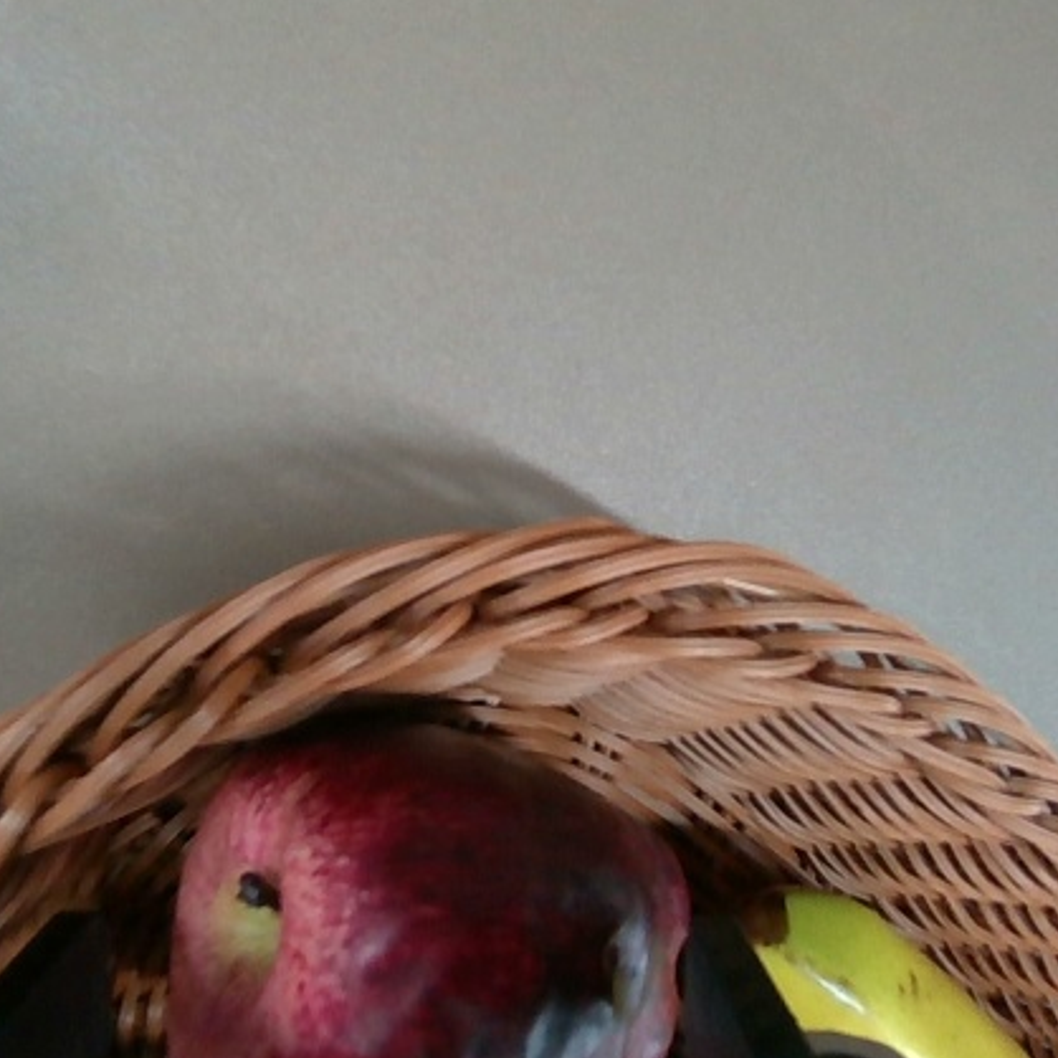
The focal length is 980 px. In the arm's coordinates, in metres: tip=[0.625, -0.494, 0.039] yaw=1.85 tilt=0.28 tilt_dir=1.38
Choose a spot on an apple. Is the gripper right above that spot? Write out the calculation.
Apple: at (431, 937)
Going straight down, the gripper lands at: (396, 971)
Gap right in the picture ≈ -0.001 m
Gap up in the picture ≈ 0.025 m
Picture right, in the arm's axes = (cos(yaw), sin(yaw)) = (cos(1.85), sin(1.85)) = (-0.276, 0.961)
Picture up, in the arm's axes = (-sin(yaw), cos(yaw)) = (-0.961, -0.276)
Move = gap right · picture right + gap up · picture up = -0.001 · (-0.276, 0.961) + 0.025 · (-0.961, -0.276) = (-0.024, -0.008) m
Goal = tip + move = (0.625, -0.494) + (-0.024, -0.008) = (0.601, -0.502) m
Length of the move = √((-0.024)² + (-0.008)²) = 0.025 m
Lined up (within 0.02 m)? 0.025 ≥ 0.02, so no
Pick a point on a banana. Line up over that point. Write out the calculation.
Banana: at (846, 970)
Going straight down, the gripper lands at: (396, 971)
Gap right in the picture ≈ 0.083 m
Gap up in the picture ≈ -0.011 m
Picture right, in the arm's axes = (cos(yaw), sin(yaw)) = (cos(1.85), sin(1.85)) = (-0.276, 0.961)
Picture up, in the arm's axes = (-sin(yaw), cos(yaw)) = (-0.961, -0.276)
Move = gap right · picture right + gap up · picture up = 0.083 · (-0.276, 0.961) + (-0.011) · (-0.961, -0.276) = (-0.012, 0.083) m
Goal = tip + move = (0.625, -0.494) + (-0.012, 0.083) = (0.613, -0.411) m
Length of the move = √((-0.012)² + 0.083²) = 0.084 m
Lined up before the move (within 0.02 m)? 0.084 ≥ 0.02, so no
